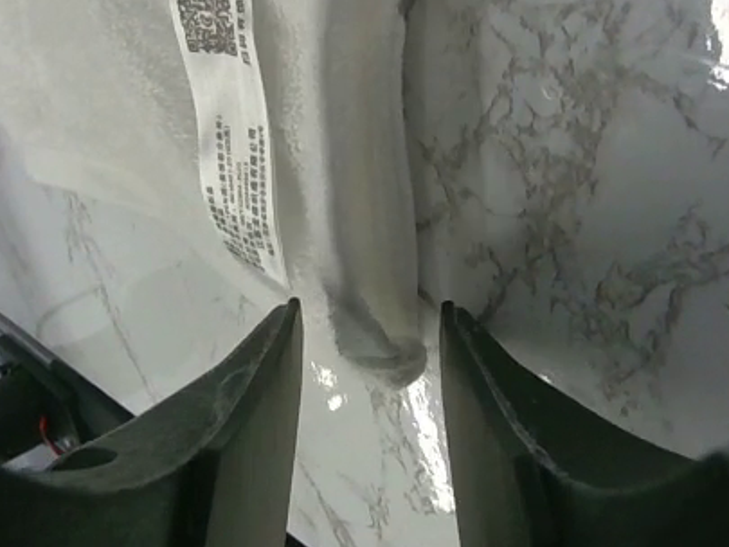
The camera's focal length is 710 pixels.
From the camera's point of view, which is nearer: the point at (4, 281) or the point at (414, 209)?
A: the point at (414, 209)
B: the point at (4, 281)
A
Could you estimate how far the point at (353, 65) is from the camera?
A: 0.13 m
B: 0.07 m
A
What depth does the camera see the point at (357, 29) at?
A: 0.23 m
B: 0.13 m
B
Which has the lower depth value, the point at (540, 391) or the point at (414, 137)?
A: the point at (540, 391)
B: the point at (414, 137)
A
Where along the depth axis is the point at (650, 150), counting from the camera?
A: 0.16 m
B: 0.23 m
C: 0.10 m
C
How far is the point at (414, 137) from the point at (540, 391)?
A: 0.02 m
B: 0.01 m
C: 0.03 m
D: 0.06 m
D
